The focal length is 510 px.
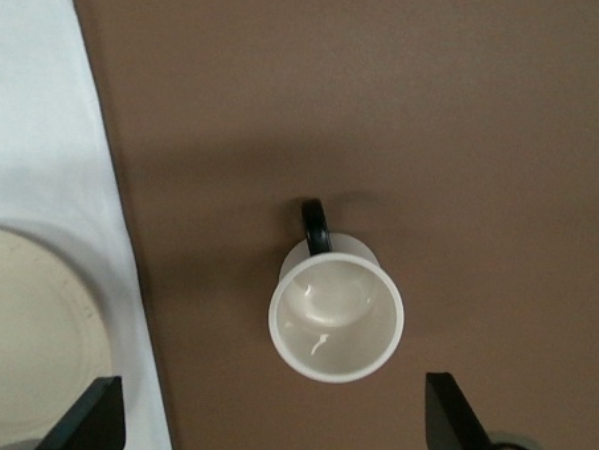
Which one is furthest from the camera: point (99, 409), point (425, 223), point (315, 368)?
point (425, 223)

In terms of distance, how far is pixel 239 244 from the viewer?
439 mm

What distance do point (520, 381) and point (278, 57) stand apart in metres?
0.355

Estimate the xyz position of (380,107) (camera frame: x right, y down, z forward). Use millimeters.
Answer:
(66, -96, 412)

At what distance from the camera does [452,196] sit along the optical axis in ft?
1.401

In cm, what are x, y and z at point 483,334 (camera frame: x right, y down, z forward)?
(16.3, 9.6, 45.4)

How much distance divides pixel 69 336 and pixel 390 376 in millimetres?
284

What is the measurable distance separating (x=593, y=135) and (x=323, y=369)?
290 mm

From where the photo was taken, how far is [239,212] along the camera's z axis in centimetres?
43.3

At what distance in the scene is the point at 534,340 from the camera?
455mm

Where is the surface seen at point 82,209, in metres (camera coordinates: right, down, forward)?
(-0.182, -0.013, 0.430)

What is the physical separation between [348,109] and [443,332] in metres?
0.213

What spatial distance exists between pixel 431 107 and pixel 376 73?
53mm

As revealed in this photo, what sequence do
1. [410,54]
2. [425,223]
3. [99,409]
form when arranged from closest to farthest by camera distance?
[99,409] < [410,54] < [425,223]

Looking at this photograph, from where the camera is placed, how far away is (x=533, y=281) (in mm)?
442

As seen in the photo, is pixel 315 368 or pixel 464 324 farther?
pixel 464 324

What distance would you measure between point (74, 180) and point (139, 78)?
0.101 metres

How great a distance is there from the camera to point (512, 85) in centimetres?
40.6

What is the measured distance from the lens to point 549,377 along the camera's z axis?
462 mm

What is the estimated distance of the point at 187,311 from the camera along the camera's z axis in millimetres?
453

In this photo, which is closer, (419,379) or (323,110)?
(323,110)

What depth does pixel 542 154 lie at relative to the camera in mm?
418

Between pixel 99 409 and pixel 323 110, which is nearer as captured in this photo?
pixel 99 409
